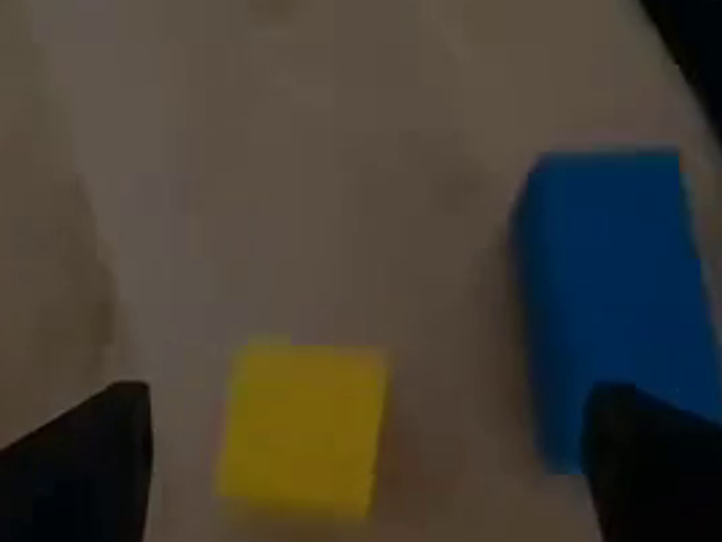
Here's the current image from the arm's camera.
Q1. I'm about to grab the yellow cube. How wide is it, in mm? Reply in plain English.
A1. 29 mm

Q2. Depth reading at the blue bar, in mm? Reply in plain English.
A2. Around 169 mm.

